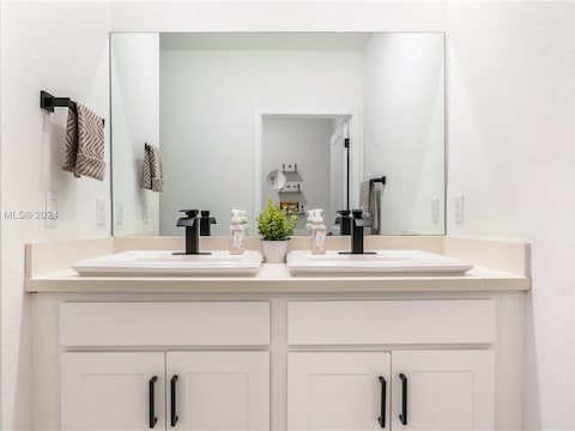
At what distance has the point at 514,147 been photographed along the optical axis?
4.01 ft

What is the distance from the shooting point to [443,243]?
1.70m

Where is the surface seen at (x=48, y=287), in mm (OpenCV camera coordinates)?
(-653, 198, 1125)

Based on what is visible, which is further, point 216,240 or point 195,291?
point 216,240

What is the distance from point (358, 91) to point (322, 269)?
2.97 feet

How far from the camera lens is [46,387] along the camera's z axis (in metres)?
1.14

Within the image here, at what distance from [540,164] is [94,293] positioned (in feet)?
4.15

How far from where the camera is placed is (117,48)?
1726 mm

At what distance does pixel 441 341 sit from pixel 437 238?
2.10ft

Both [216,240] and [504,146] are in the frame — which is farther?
[216,240]

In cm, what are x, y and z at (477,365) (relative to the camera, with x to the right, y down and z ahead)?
(53, 42, 116)

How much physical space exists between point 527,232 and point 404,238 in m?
0.59

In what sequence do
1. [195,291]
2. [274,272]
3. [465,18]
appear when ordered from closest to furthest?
[195,291], [274,272], [465,18]

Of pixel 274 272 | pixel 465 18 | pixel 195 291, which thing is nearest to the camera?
pixel 195 291

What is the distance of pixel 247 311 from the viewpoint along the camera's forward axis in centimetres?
114

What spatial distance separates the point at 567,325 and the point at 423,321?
34cm

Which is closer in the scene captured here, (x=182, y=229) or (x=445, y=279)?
(x=445, y=279)

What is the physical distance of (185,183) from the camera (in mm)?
1734

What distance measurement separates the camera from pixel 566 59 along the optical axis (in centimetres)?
101

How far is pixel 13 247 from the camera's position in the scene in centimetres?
109

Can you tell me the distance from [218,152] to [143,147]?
32 cm

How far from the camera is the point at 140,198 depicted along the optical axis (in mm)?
1735

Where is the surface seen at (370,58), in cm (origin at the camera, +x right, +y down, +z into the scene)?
(35, -66, 173)
